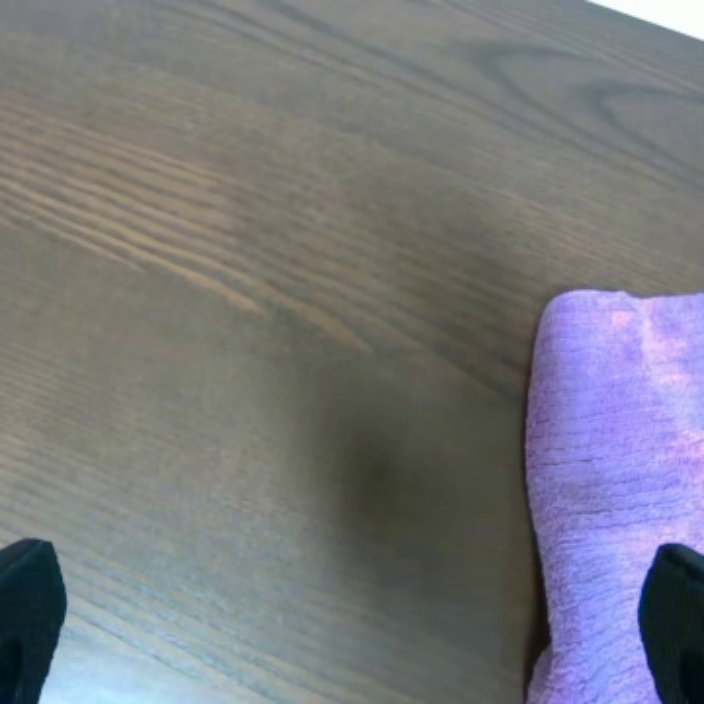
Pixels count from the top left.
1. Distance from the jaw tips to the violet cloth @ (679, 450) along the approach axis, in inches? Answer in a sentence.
The fingertips would draw even with the violet cloth after a forward move of 8.8 inches.
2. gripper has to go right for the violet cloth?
Yes
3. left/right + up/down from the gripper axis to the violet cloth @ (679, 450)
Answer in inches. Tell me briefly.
Shift 7.3 inches to the right and 5.2 inches down.
